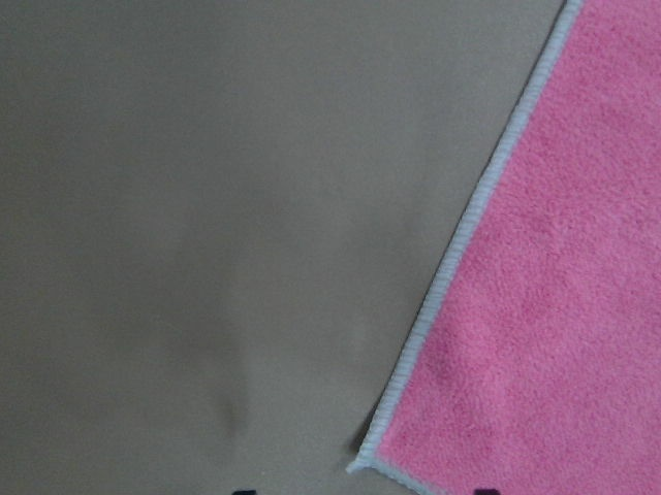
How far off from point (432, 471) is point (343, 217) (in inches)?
4.25

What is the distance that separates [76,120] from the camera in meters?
0.17

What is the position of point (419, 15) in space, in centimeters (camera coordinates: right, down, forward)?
(3.4, -8.9, 18.2)

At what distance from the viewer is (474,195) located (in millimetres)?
188

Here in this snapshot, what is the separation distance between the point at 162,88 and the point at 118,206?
0.149 ft

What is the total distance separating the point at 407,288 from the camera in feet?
0.61

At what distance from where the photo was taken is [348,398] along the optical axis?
0.607 ft

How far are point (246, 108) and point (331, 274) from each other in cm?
6.9

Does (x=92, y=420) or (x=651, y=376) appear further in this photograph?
(x=651, y=376)

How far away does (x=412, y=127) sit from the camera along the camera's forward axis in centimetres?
18.3

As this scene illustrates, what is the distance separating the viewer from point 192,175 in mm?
174

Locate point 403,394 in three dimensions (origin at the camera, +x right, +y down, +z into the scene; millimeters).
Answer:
(29, 58, 190)

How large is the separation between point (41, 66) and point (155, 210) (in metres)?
0.06

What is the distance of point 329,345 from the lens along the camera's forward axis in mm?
183

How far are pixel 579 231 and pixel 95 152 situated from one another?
0.607 ft

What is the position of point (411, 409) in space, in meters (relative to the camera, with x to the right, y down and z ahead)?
(0.032, 0.064, 0.191)

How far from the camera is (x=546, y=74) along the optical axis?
18.9 cm

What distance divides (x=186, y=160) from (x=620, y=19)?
18.1 cm

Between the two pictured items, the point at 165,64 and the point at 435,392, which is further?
the point at 435,392

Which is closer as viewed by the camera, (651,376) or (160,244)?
(160,244)

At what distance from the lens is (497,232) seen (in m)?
0.19
